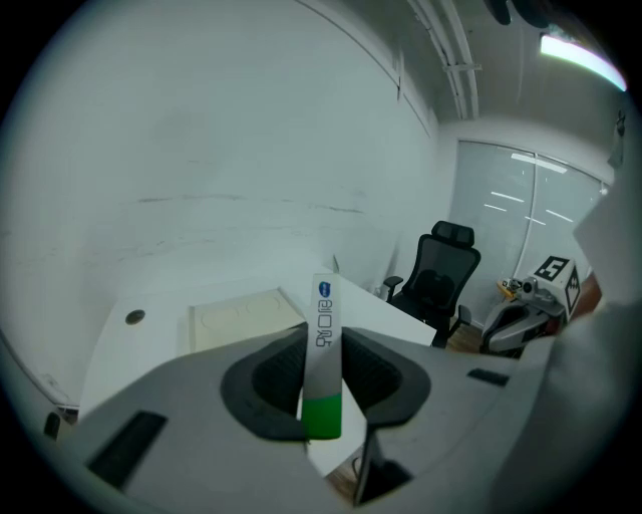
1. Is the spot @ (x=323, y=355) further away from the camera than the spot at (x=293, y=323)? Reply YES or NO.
NO
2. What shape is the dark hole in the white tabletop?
Round
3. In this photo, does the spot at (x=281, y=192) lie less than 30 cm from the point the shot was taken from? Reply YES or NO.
NO
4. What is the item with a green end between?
It is between the two black gripper fingers.
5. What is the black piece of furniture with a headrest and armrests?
It is an office chair.
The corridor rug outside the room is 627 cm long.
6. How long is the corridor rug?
627 cm
